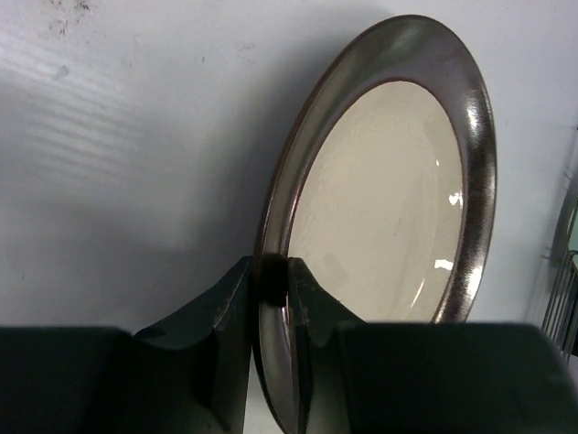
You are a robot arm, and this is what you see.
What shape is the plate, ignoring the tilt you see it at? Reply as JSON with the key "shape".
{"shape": "round"}

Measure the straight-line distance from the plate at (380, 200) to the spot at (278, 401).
Approximately 118 millimeters

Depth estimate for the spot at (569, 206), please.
Approximately 483 millimeters

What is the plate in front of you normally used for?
Serving food

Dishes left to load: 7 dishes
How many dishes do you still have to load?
7 dishes

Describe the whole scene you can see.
Black gripper fingers at the bottom of the view are at the edge of a plate with a pale centre and a dark, shiny rim. Behind it is a light grey surface with some dark specks in one corner. Part of a wire rack or similar thin-barred object shows at the right edge.

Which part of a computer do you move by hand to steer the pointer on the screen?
The mouse

